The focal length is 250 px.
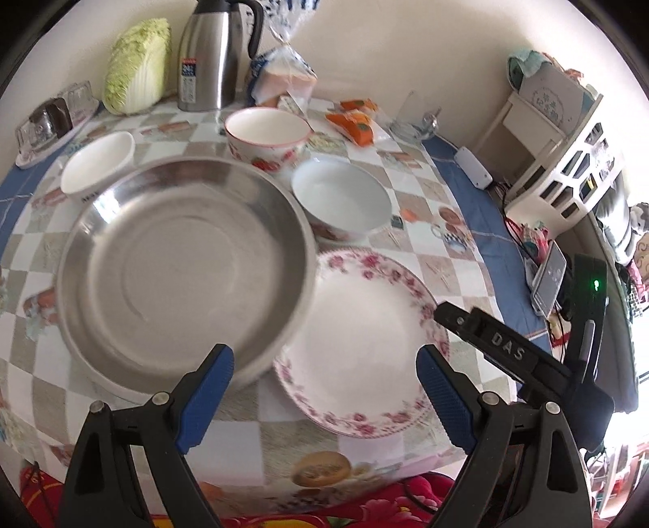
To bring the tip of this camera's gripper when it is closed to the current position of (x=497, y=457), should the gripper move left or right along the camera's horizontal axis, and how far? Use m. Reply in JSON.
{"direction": "right", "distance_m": 0.047}

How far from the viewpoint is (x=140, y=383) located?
0.122 m

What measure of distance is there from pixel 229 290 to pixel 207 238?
0.059 meters

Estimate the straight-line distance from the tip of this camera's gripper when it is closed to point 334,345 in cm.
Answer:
9.8

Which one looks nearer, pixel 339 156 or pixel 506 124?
pixel 339 156

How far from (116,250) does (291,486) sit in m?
0.268

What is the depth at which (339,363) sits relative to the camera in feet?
0.714

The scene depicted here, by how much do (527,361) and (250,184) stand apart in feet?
0.881

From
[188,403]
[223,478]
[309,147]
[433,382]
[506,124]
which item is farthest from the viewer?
[506,124]

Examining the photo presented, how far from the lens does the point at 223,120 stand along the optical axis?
35.8 cm

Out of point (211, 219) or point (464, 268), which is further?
point (464, 268)

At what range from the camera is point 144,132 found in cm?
29.9

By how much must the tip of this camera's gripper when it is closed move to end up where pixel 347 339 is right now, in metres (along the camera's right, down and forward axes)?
(0.023, 0.022, 0.101)

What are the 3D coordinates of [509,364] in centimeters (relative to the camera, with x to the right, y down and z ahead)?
(10.5, 4.8, 10.5)

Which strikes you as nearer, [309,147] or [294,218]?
[294,218]

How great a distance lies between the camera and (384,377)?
22.2 centimetres

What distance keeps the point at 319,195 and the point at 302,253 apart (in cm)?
11.3

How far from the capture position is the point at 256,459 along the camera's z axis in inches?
6.28

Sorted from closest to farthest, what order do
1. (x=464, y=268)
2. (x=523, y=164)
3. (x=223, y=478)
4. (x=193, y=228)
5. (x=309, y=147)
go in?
(x=223, y=478)
(x=193, y=228)
(x=464, y=268)
(x=309, y=147)
(x=523, y=164)

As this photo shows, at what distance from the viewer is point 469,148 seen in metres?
0.619

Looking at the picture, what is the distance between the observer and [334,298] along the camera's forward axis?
0.247 metres

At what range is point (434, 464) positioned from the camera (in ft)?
0.686

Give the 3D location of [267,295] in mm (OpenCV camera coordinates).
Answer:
(-47, 14, 205)

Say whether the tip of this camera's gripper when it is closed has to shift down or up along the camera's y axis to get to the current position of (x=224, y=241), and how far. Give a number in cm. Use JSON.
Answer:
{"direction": "up", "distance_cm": 6.9}

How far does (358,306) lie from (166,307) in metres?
0.181

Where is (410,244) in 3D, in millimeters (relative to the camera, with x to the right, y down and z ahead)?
(120, -47, 325)

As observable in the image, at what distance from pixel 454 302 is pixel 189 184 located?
354mm
